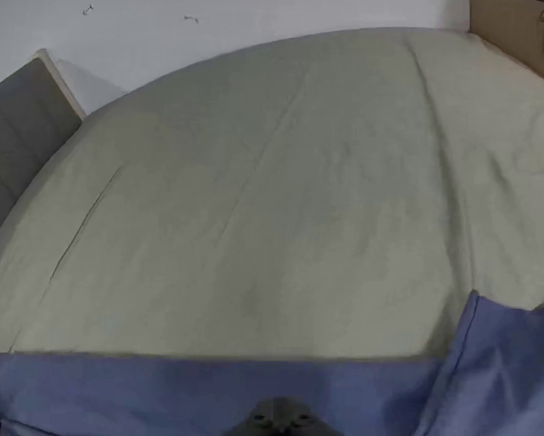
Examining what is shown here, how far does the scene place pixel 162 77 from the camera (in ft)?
3.120

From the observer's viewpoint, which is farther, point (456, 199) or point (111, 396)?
point (456, 199)

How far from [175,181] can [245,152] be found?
4.00 inches

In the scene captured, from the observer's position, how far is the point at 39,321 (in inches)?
11.06

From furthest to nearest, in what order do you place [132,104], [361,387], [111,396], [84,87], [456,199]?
[84,87]
[132,104]
[456,199]
[111,396]
[361,387]

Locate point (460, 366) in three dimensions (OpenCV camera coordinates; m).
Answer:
(0.120, 0.087, 0.139)

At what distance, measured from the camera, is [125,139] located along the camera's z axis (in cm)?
58.3

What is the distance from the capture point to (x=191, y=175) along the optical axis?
0.375m

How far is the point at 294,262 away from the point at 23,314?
395 millimetres

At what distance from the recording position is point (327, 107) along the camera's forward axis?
1.353ft

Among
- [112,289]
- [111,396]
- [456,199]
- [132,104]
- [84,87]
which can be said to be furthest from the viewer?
[84,87]

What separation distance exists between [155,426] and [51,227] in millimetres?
441

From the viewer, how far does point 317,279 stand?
220 mm

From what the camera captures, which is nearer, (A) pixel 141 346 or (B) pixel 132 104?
(A) pixel 141 346

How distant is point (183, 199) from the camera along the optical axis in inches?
13.48

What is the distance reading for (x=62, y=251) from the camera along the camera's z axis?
36.3cm

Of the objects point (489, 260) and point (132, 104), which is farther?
point (132, 104)

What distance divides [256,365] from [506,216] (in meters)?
0.255

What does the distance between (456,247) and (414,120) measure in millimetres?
210

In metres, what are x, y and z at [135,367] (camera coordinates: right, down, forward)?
(-0.117, 0.120, 0.203)

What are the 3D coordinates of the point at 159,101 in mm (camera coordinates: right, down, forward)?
(-291, -320, 707)

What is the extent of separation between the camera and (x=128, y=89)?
1.009 metres

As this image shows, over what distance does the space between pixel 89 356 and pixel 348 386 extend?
0.794ft
